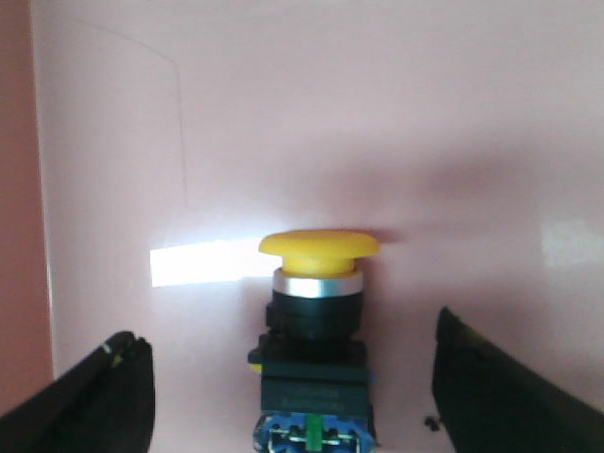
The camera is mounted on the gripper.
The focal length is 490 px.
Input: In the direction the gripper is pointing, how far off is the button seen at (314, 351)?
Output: ~33 millimetres
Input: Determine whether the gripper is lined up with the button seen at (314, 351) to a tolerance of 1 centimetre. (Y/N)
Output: N
